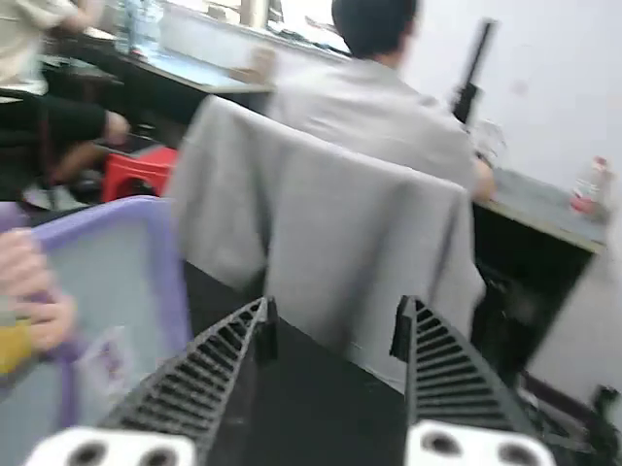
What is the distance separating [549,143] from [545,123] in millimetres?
85

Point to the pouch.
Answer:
(117, 291)

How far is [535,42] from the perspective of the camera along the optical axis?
1.85 m

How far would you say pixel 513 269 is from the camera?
176.1cm

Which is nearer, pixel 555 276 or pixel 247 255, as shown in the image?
pixel 247 255

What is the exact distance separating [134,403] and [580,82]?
7.075 ft

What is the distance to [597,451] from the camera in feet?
4.40

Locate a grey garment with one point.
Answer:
[321,244]

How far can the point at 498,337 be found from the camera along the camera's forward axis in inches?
67.60

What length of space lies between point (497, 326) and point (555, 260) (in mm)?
333

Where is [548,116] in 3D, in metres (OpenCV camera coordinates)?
(1.037, -0.479, 1.874)

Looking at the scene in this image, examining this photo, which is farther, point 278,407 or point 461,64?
point 461,64

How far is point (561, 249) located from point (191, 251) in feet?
4.70

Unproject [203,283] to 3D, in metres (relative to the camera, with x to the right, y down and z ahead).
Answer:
(-0.150, 0.082, 0.653)

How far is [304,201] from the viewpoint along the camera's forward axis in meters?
0.72

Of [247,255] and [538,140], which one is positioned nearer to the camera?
[247,255]

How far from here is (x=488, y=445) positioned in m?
0.07

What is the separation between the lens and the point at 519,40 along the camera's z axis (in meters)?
1.88

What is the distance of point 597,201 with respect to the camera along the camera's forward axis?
5.418ft
